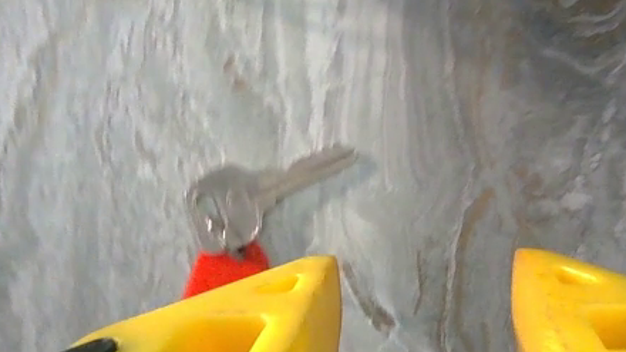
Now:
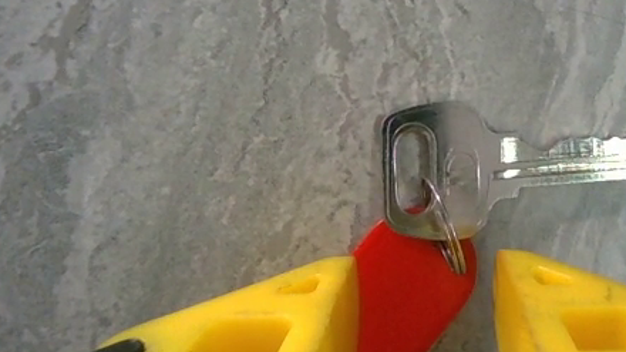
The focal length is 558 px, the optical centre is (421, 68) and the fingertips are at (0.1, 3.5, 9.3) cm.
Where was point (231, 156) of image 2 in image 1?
[105, 246]
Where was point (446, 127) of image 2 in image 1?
[224, 182]
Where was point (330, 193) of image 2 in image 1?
[169, 246]
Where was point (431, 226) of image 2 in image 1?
[230, 241]
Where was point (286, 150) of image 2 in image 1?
[136, 230]
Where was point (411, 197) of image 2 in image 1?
[215, 229]
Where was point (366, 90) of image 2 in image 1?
[172, 178]
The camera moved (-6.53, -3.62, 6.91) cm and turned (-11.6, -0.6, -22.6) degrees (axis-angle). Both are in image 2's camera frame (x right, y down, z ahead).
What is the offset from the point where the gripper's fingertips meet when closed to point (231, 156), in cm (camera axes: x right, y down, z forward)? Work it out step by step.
In image 1: (105, 246)
Lens distortion: small
Corrected for the turn = (105, 246) rotated by (11.6, 0.6, 22.6) degrees = (98, 1)
Shift in y = 1 - 156 = -155 px
Pixels from centre = 1 - 68 = -67 px
Depth = (focal length * move down - pixels from centre * move ahead) / shift = (558 * (-3.62) - (-67) * 6.91) / (-155) = (-2019.96 - (-462.97)) / (-155) = -1556.99 / (-155) = 10.0 cm
Right of the camera = (x - centre x) * depth / focal length = (231 - 421) * 10.0 / 558 = -3.4 cm
Down from the camera = (y - centre y) * depth / focal length = (156 - 68) * 10.0 / 558 = 1.6 cm
Offset = (right, down, depth) - fingertips = (-3.4, 1.6, 10.0) - (0.1, 3.5, 9.3) = (-3.5, -1.9, 0.7) cm
Between the fingers? no
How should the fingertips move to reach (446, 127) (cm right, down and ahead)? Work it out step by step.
In image 1: (224, 182)
Lens distortion: small
Corrected for the turn = (224, 182) rotated by (11.6, 0.6, 22.6) degrees = (225, -12)
Shift in x = 225 - 446 = -221 px
Pixels from centre = 225 - 421 = -196 px
Depth = (focal length * move right - pixels from centre * move ahead) / shift = (558 * (-6.53) - (-196) * 6.91) / (-221) = (-3643.74 - (-1354.36)) / (-221) = -2289.38 / (-221) = 10.4 cm
Right of the camera = (x - centre x) * depth / focal length = (446 - 421) * 10.4 / 558 = 0.5 cm
Down from the camera = (y - centre y) * depth / focal length = (127 - 68) * 10.4 / 558 = 1.1 cm
Offset = (right, down, depth) - fingertips = (0.5, 1.1, 10.4) - (0.1, 3.5, 9.3) = (0.4, -2.4, 1.1) cm
Between the fingers? no
